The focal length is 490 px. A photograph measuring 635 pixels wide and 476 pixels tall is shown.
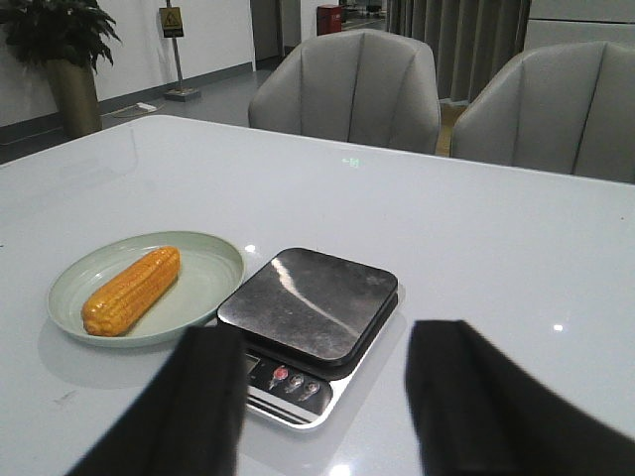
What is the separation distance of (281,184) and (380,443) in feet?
1.640

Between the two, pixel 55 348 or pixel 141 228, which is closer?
pixel 55 348

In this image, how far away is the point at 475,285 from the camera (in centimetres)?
53.6

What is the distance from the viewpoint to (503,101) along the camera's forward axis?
41.42 inches

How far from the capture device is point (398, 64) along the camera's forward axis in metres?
1.164

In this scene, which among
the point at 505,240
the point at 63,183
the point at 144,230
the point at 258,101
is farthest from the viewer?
the point at 258,101

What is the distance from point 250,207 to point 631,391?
0.504 m

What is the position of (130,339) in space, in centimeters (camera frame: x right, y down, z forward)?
(-16.1, 9.9, 43.0)

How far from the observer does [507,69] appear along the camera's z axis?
1.069 m

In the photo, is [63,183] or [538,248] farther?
[63,183]

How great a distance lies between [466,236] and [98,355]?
0.447 meters

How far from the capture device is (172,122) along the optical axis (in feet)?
3.702

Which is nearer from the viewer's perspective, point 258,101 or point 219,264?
point 219,264

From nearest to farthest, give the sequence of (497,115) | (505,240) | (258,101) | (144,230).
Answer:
(505,240) < (144,230) < (497,115) < (258,101)

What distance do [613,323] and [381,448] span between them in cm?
27.6

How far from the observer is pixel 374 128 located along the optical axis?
4.013 feet

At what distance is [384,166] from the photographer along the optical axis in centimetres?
85.6

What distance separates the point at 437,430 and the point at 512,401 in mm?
14

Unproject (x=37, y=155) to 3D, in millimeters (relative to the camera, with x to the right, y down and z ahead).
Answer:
(-534, -137, 949)

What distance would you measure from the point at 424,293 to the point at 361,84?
0.826m

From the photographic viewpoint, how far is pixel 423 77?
1.118 metres

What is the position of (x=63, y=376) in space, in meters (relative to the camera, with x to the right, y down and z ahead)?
(-0.219, 0.131, 0.431)

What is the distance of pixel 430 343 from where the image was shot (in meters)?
0.103
